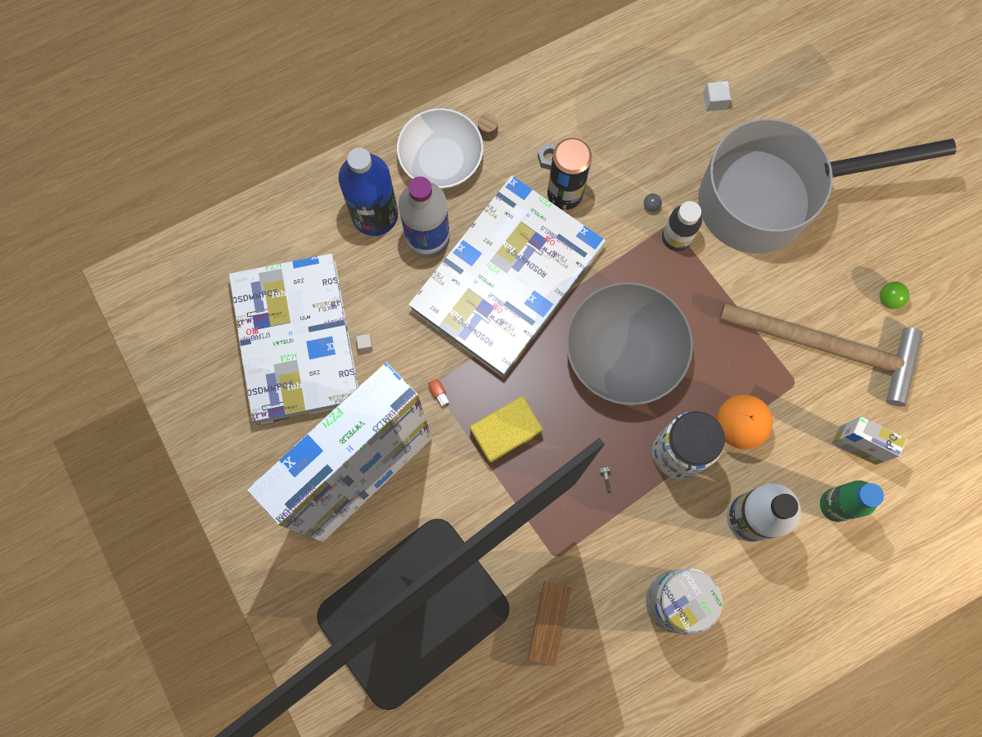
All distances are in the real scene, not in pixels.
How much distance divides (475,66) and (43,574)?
5.036ft

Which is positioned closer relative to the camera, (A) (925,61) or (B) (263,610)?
(B) (263,610)

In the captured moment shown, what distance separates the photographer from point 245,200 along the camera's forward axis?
4.818 feet

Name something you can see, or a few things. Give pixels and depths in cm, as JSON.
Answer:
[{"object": "bowl", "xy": [440, 146], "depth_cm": 148.5}, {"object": "cube", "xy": [364, 342], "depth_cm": 139.9}]

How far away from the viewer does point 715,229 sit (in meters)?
1.441

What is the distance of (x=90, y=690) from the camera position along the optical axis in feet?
6.862

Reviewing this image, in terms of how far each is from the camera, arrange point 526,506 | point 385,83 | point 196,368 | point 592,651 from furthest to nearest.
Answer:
point 385,83
point 196,368
point 592,651
point 526,506

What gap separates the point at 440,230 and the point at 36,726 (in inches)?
57.84

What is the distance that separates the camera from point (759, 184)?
4.836 ft

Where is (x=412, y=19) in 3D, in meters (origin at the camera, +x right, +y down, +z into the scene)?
(-0.194, -0.867, 2.463)

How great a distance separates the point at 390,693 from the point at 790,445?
0.642 metres

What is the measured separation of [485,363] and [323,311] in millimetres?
240

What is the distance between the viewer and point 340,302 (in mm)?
1400

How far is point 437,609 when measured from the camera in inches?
52.12

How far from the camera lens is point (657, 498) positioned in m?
1.370

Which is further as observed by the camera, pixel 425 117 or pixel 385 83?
pixel 385 83

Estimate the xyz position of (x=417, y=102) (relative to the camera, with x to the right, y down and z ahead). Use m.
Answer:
(-0.178, -0.646, 2.410)

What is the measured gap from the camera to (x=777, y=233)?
1.370m
